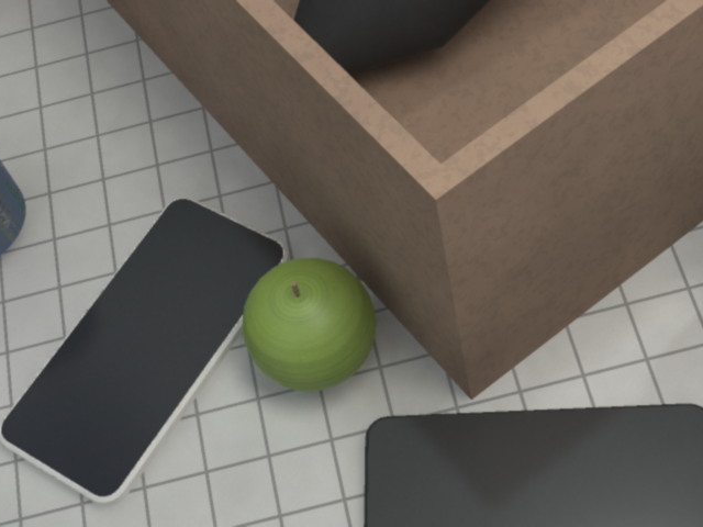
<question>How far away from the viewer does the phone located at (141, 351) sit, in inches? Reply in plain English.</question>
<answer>From where the picture was taken, the phone located at (141, 351) is about 24.9in away.</answer>
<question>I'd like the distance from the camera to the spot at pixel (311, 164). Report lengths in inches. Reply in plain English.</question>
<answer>Measured from the camera, the spot at pixel (311, 164) is 22.9in away.</answer>
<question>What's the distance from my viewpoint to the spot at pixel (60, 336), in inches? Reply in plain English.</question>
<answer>The spot at pixel (60, 336) appears at a camera distance of 25.7in.</answer>
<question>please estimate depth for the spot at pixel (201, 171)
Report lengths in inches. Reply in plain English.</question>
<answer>The z-distance from the camera to the spot at pixel (201, 171) is 27.2in.</answer>
